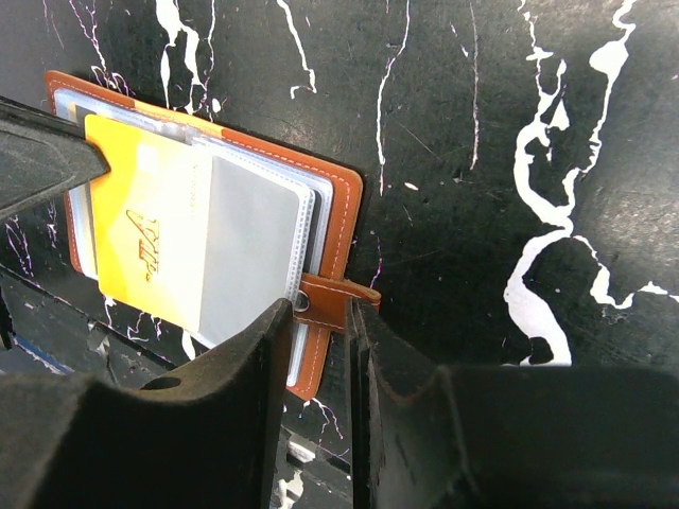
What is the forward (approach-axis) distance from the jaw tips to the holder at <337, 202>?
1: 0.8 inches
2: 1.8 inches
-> 1
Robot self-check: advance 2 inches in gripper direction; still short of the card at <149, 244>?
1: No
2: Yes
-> 1
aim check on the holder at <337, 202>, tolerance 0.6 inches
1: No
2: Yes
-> 1
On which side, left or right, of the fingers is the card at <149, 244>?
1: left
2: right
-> 1
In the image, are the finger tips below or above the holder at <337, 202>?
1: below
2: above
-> 1
